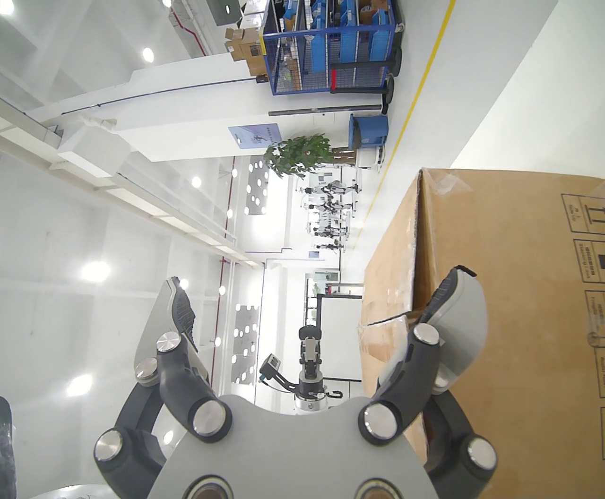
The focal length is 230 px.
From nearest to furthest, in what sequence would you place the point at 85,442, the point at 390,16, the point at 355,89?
the point at 390,16
the point at 355,89
the point at 85,442

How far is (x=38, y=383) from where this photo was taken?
3674 mm

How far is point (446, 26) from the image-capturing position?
59.91 inches

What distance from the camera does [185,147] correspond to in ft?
14.349

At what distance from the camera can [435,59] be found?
68.96 inches

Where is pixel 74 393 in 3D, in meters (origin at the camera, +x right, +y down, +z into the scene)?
(-4.085, 2.506, 4.165)

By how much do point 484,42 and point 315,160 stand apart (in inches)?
103.36

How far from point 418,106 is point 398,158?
696mm

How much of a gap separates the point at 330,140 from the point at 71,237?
525.0cm

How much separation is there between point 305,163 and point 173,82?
2872 mm

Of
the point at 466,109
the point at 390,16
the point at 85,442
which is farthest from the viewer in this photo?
the point at 85,442

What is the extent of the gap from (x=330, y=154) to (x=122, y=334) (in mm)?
5697

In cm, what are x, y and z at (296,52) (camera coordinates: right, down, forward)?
(3.4, -285.4, 300.7)

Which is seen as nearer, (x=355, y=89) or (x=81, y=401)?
(x=355, y=89)

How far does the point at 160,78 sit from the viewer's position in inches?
158.04

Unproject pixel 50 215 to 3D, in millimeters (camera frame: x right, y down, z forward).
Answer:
(-4524, -807, 4094)

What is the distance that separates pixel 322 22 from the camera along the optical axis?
9.239ft

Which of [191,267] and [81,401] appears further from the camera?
[191,267]

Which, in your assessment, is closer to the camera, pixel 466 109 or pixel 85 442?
pixel 466 109

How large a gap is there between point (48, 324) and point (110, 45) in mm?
6047

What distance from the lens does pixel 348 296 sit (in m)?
1.006

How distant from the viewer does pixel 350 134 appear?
11.194 ft

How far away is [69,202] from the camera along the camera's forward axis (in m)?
4.374
